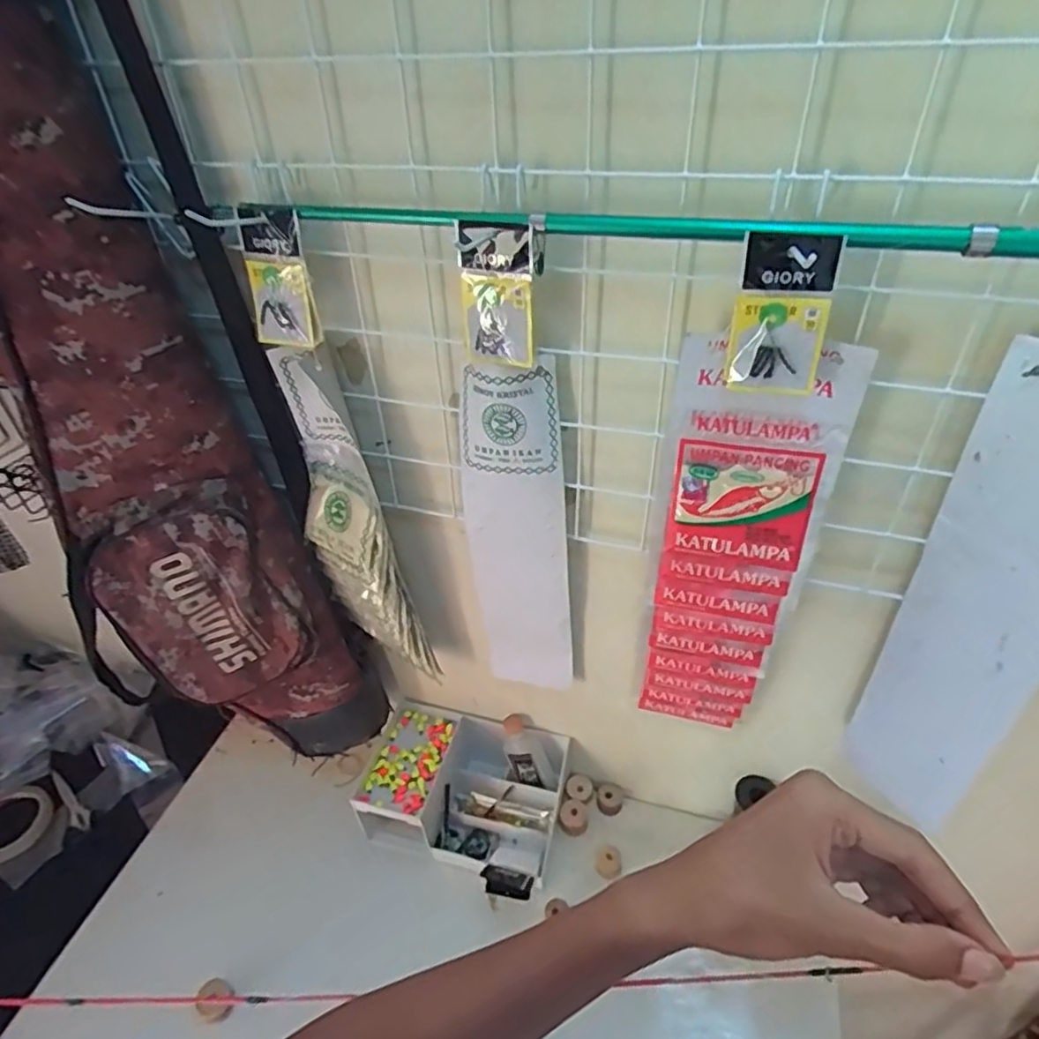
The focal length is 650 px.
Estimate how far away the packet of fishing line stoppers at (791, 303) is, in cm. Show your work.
Edge pixels: (796, 234), (766, 391)
Actual span ≈ 9.7 cm
Span in the image = √((796 − 766)² + (391 − 234)²) = 160 px
Depth = focal length × actual span / span in the image = 650 × 9.7 / 160 = 39.4 cm
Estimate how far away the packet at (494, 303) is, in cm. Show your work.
Edge pixels: (501, 223), (492, 362)
Actual span ≈ 9.5 cm
Span in the image = √((501 − 492)² + (362 − 223)²) = 139 px
Depth = focal length × actual span / span in the image = 650 × 9.5 / 139 = 44.4 cm
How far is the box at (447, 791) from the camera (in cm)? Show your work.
Edge pixels: (362, 777), (556, 825)
Actual span ≈ 25.4 cm
Span in the image = √((556 − 362)² + (825 − 777)²) = 200 px
Depth = focal length × actual span / span in the image = 650 × 25.4 / 200 = 82.5 cm
